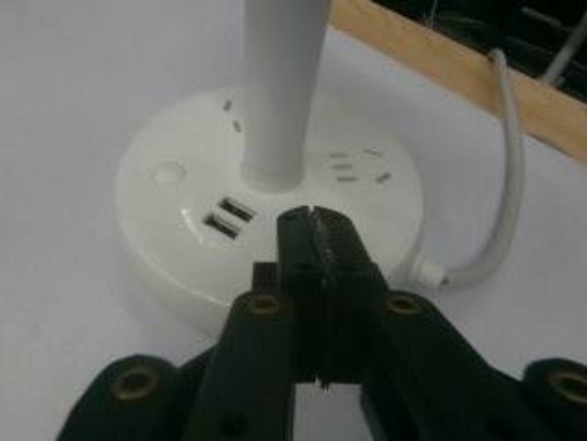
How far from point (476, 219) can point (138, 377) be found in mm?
173

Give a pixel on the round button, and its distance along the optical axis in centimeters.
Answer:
[169,171], 14.7 centimeters

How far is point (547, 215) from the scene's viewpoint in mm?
198

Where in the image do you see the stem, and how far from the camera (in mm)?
(281, 83), 113 mm

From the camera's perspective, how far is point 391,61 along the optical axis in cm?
26.6

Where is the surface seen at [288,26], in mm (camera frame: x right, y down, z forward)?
(-1, -49, 100)

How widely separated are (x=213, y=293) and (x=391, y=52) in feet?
0.878

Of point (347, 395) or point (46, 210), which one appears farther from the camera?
point (46, 210)

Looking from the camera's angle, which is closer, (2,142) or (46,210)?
(46,210)

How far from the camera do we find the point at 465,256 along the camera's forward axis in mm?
177

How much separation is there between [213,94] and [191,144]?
1.30 inches

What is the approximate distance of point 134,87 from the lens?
22.2cm

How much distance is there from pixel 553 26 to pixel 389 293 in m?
2.056

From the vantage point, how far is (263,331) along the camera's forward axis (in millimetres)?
65

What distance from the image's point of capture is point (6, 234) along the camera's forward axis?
0.511 ft

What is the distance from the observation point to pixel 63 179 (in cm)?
17.6

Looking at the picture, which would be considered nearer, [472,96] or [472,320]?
[472,320]

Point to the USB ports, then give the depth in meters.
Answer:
(222,225), 0.134 meters

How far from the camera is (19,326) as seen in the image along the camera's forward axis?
135 millimetres

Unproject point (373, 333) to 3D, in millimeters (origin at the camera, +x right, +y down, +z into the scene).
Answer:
(14, 20, 70)
